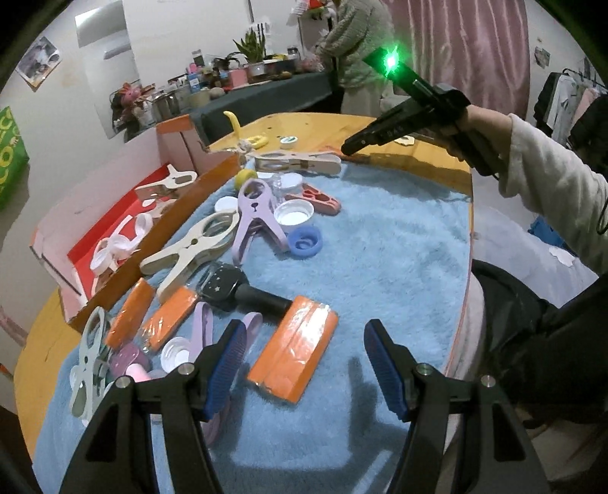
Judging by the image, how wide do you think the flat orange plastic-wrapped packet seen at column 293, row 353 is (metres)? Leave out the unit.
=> 0.033
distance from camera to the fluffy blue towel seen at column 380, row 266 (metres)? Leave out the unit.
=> 0.184
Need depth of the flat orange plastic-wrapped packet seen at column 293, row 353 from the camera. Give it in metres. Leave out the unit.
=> 0.134
